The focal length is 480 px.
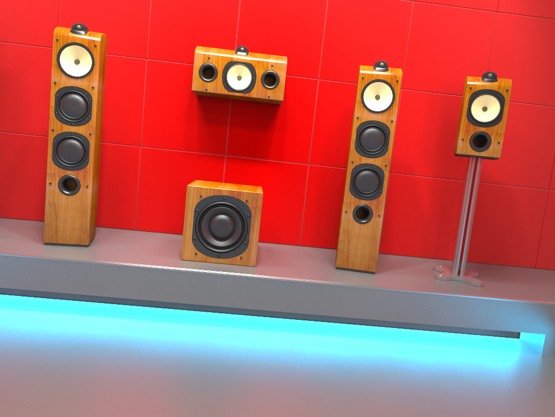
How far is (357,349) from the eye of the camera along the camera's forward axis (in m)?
2.09

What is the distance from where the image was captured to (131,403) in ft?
4.88

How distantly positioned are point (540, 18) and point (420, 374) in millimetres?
2234

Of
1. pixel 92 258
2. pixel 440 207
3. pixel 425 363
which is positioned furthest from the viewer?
pixel 440 207

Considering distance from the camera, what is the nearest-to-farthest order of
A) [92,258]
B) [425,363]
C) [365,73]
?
[425,363] → [92,258] → [365,73]

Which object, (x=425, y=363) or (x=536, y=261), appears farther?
(x=536, y=261)

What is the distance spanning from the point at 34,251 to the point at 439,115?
2.31m

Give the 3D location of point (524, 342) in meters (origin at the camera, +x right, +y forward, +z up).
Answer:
(1.23, 2.40, -0.67)

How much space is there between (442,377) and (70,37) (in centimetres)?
218

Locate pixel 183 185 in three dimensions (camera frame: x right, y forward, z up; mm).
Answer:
(-559, 2859, 137)

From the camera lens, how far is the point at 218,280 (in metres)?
2.14

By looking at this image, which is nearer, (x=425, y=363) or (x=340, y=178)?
(x=425, y=363)

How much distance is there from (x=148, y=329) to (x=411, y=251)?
1677mm

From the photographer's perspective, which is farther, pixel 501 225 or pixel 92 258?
pixel 501 225

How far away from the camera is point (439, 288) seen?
2.28 m

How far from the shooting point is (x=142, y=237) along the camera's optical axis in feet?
8.87

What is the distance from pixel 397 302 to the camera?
7.18 ft

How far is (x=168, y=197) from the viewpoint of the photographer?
113 inches

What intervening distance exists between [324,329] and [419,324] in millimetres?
507

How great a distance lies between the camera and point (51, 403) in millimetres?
1440

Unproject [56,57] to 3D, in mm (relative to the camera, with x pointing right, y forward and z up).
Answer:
(-1011, 2196, 690)

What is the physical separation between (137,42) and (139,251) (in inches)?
48.2

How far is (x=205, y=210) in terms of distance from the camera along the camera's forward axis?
7.43 ft
